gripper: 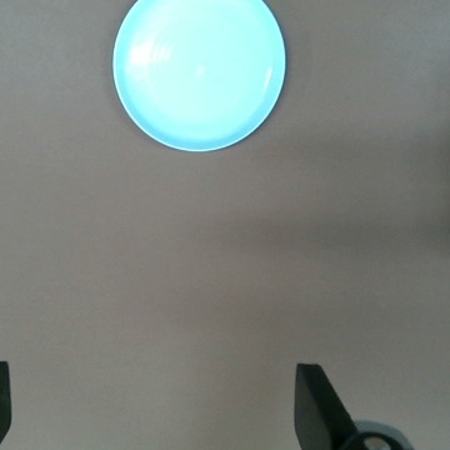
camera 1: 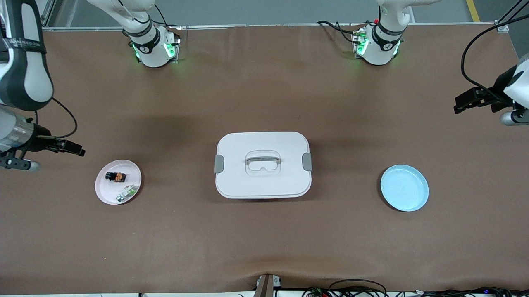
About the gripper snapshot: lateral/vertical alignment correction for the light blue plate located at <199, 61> 2.8 centimetres to the right; 19.0 centimetres up
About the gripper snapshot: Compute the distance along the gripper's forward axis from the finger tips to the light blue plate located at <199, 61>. 38.9 centimetres
